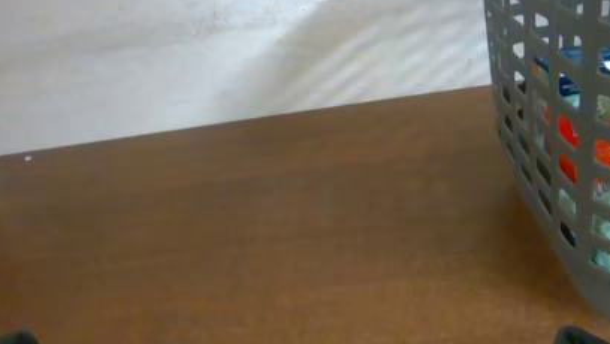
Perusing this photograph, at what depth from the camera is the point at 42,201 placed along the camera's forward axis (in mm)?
548

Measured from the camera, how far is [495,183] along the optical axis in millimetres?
424

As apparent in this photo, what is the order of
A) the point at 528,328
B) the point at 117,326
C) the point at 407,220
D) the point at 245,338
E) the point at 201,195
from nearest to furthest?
1. the point at 528,328
2. the point at 245,338
3. the point at 117,326
4. the point at 407,220
5. the point at 201,195

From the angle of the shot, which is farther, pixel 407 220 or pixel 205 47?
pixel 205 47

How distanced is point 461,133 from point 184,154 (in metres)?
0.32

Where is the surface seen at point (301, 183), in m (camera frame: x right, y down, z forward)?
(-0.004, 0.011, 0.482)

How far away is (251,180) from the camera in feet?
1.66

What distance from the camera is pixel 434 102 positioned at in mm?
590

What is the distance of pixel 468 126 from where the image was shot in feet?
1.72

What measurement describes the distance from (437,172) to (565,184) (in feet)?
0.63

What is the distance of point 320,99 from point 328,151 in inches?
4.78

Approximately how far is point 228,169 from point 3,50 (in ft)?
1.10

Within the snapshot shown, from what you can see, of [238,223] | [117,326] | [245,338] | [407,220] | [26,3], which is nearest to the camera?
[245,338]

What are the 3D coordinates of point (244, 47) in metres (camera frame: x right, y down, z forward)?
(-0.074, -0.151, 0.596)

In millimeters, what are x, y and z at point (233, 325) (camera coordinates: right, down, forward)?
(-49, 106, 335)

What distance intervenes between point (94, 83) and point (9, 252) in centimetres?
25.0

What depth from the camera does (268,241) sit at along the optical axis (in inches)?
16.10

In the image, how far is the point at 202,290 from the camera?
1.217 feet

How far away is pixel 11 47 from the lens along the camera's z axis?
23.92 inches

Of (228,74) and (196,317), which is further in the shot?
(228,74)

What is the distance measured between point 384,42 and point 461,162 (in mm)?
197

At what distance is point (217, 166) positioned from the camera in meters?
0.54

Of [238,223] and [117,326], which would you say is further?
[238,223]
